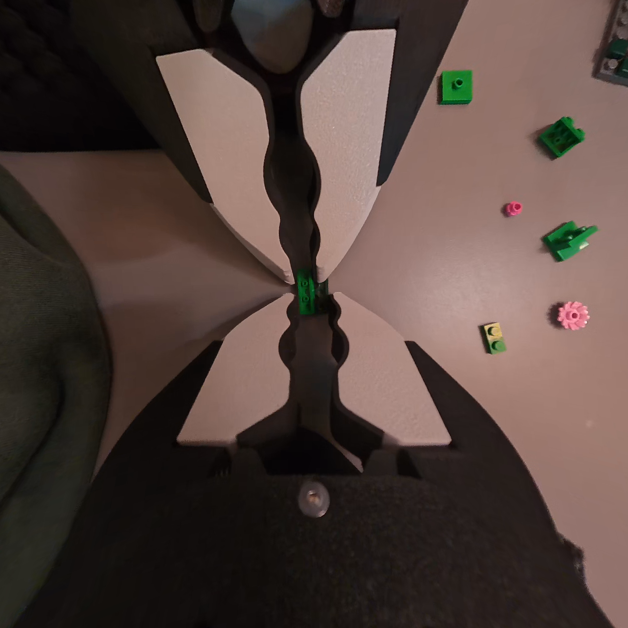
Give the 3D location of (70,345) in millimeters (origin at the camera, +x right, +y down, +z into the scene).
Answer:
(-117, 15, 127)

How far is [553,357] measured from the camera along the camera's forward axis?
0.476 ft

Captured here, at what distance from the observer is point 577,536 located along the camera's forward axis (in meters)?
0.145

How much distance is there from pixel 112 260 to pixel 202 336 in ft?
0.219

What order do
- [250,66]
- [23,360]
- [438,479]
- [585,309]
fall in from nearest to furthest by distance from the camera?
[438,479] → [250,66] → [23,360] → [585,309]

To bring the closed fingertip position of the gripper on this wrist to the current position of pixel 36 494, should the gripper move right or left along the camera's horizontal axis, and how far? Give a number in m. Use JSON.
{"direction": "left", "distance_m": 0.132}

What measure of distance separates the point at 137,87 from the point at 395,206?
0.120 metres

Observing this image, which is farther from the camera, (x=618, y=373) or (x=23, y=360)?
(x=618, y=373)

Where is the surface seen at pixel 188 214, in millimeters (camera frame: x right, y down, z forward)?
(-71, -56, 149)

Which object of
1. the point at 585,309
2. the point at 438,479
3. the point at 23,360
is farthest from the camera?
the point at 585,309

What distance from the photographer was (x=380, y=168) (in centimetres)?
9.3

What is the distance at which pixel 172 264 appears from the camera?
0.149 meters

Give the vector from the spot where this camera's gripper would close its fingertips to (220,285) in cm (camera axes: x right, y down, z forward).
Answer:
(-5.3, -0.8, 0.4)

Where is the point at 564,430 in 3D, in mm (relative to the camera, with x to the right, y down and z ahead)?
(137, 64, 145)

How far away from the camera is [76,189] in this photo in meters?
0.149

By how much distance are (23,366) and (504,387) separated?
0.759 feet

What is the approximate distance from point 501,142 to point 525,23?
2.62 inches

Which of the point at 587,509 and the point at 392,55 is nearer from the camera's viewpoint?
the point at 392,55

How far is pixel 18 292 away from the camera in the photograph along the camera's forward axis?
0.112m

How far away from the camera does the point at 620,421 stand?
14.4 cm

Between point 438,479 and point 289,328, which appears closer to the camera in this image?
point 438,479

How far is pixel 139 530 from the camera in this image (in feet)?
0.150

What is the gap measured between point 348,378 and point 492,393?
0.113 metres

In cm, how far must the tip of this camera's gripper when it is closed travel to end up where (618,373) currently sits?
17.2

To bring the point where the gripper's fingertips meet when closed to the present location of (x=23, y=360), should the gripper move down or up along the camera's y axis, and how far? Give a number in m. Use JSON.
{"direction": "down", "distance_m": 0.028}

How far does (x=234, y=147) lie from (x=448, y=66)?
14.3cm

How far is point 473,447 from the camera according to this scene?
62 millimetres
